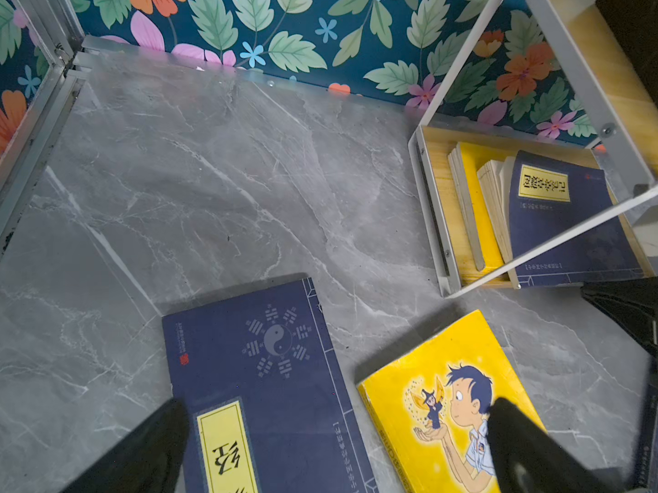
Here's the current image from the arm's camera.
### Is a leftward sweep from the image centre the one that risks meeting the yellow book seen at (473, 202)?
no

### To close the horizontal gap between the yellow book seen at (473, 202) and the gripper by moving only the gripper, should it be shifted left or right?
right

